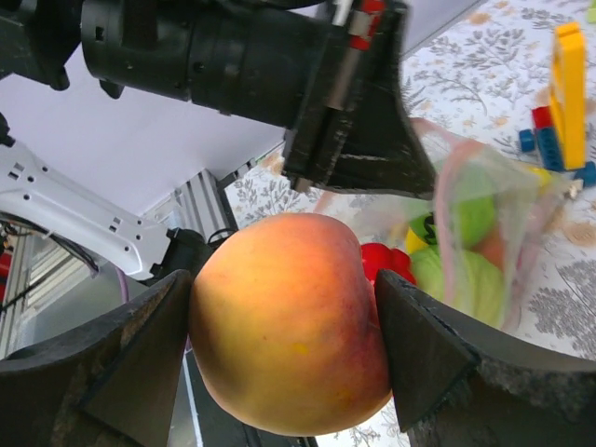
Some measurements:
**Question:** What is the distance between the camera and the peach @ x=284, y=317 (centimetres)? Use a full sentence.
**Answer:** Relative to the camera, the peach @ x=284, y=317 sits at a depth of 11.6 centimetres.

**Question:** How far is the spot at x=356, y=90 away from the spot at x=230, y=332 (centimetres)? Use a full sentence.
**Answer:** The Euclidean distance from the spot at x=356, y=90 to the spot at x=230, y=332 measures 12.5 centimetres.

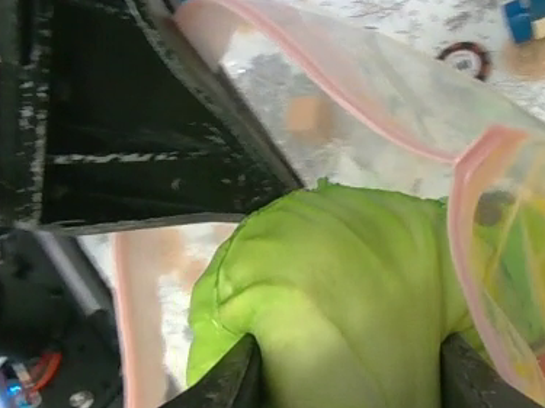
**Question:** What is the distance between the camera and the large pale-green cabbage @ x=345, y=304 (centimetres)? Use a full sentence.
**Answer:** Relative to the camera, the large pale-green cabbage @ x=345, y=304 sits at a depth of 12.4 centimetres.

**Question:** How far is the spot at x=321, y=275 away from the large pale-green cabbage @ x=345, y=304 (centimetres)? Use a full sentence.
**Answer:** The Euclidean distance from the spot at x=321, y=275 to the large pale-green cabbage @ x=345, y=304 measures 0.8 centimetres.

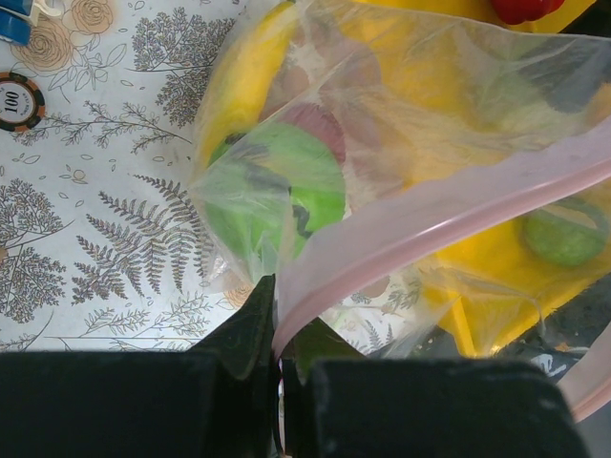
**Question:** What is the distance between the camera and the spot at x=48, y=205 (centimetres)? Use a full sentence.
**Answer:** Relative to the camera, the spot at x=48, y=205 sits at a depth of 29.0 centimetres.

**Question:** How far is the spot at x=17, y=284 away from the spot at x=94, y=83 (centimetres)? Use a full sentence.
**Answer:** The Euclidean distance from the spot at x=17, y=284 to the spot at x=94, y=83 measures 15.9 centimetres.

